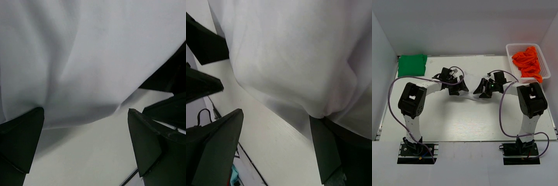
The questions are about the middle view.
- How far back from the lens is the point at (277, 66)?
- The z-distance from the camera to the point at (277, 66) is 11.4 cm.
- how far behind the point at (310, 98), depth-wise, is the point at (251, 123)?
- The additional distance from the camera to the point at (251, 123), beyond the point at (310, 98), is 20.7 cm.
- Please compute the straight-line distance between the white t-shirt at (306, 54) and the point at (371, 62).
- The white t-shirt at (306, 54) and the point at (371, 62) sit about 4.0 cm from each other.
